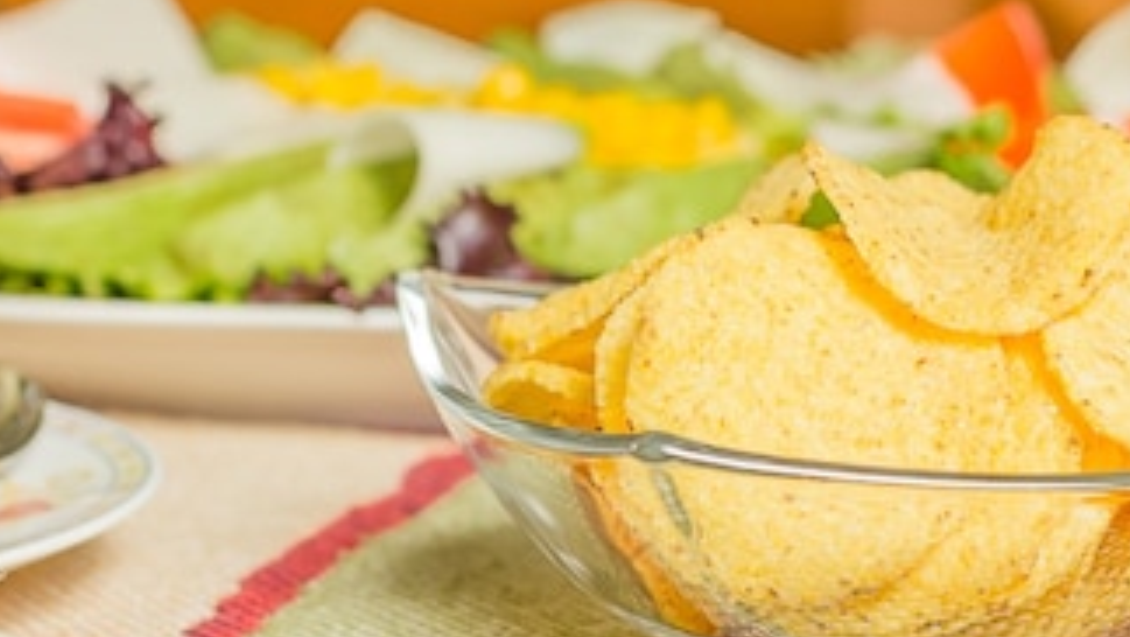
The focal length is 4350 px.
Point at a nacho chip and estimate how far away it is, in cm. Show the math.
Location: (802, 414)
Endpoints: (711, 236), (886, 586)
Size in the image = sqrt((886 - 711)^2 + (586 - 236)^2) = 391 px
True size: about 5.7 cm
Distance = focal length * true size / size in the image = 4350 * 5.7 / 391 = 63.4 cm
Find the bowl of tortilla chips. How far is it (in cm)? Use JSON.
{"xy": [946, 435], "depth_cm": 63.7}
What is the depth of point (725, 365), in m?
0.640
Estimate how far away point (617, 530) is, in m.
0.651
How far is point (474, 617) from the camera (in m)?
0.709
